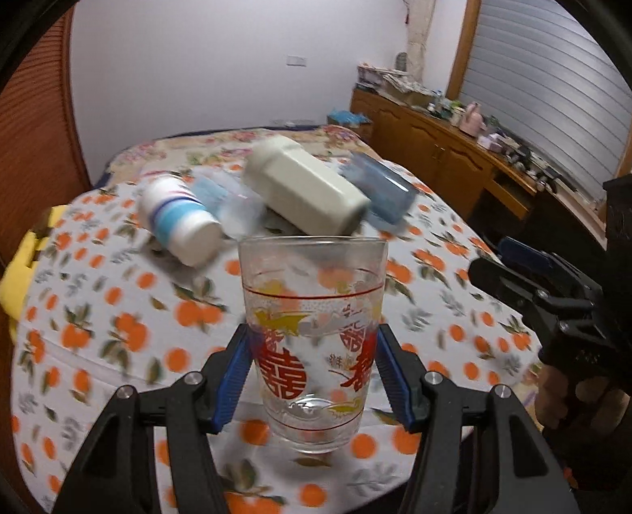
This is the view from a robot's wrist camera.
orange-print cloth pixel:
(115, 320)
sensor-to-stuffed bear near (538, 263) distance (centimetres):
stuffed bear not visible
